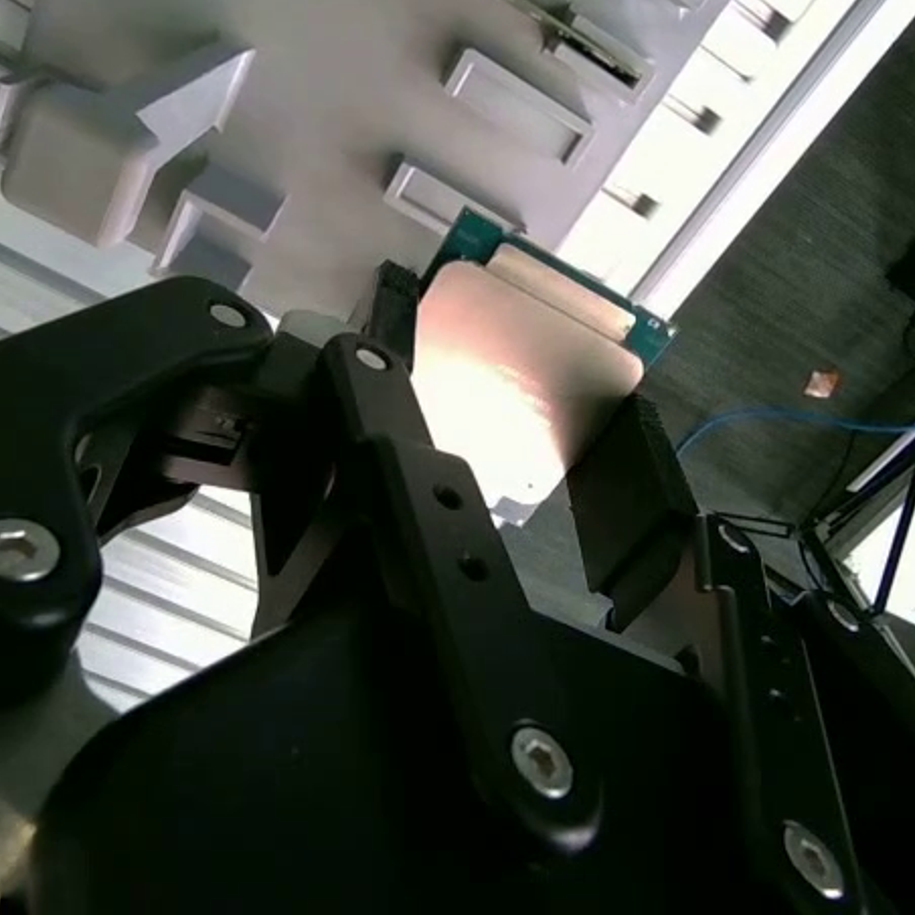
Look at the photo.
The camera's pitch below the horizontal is 56°.
